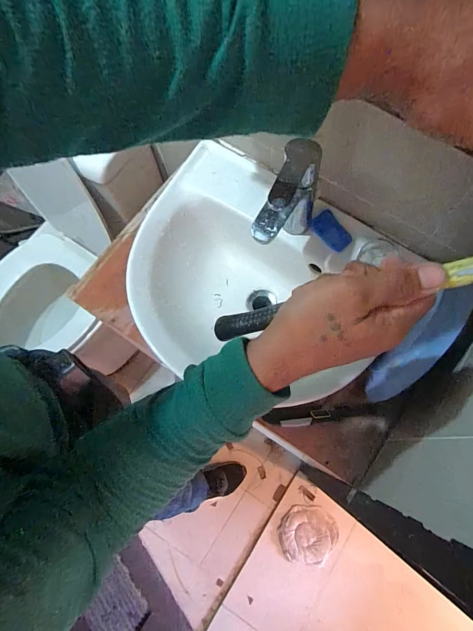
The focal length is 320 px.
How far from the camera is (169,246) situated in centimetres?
62.6

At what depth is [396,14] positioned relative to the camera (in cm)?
16.9

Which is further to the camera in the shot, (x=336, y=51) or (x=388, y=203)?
(x=388, y=203)

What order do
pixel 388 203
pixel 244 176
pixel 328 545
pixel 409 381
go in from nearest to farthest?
pixel 409 381 < pixel 388 203 < pixel 244 176 < pixel 328 545

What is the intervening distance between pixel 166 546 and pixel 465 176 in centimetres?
123.9

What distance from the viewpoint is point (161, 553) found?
0.988 meters

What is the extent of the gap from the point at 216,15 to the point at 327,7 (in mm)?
52

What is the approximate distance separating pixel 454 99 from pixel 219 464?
1.177m

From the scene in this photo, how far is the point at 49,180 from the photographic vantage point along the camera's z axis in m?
1.046

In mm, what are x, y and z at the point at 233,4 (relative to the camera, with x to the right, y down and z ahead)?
(1, -139, 169)

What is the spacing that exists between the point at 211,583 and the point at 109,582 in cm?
34.0

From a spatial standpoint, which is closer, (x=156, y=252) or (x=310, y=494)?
(x=156, y=252)

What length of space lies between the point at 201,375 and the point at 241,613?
1.069m

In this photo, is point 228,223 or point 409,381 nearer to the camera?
point 409,381

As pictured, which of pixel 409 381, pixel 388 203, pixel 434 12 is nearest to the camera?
pixel 434 12

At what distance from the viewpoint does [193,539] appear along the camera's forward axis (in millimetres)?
1011

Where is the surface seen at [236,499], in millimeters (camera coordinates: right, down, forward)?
(6, 665, 1077)

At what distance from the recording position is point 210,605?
0.901m

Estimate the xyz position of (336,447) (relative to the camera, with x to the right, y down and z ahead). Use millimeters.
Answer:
(168, 224, 495)

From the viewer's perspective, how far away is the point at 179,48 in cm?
17.5

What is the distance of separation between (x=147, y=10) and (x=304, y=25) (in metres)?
0.072

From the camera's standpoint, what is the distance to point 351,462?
1.562ft

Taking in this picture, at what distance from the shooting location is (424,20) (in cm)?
16.8
